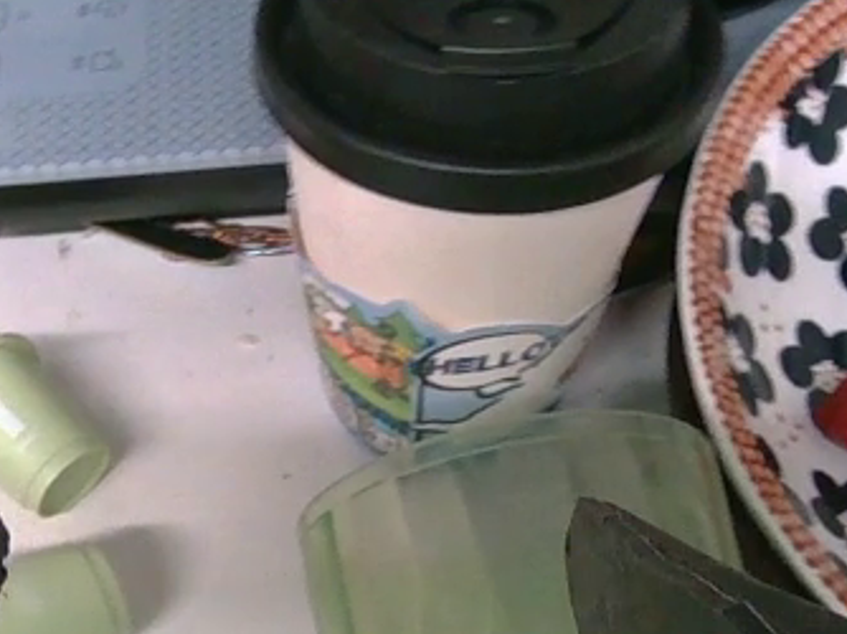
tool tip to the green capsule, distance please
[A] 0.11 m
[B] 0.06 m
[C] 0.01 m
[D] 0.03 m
A
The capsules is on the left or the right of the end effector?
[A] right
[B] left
B
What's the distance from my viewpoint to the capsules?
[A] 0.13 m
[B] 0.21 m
B
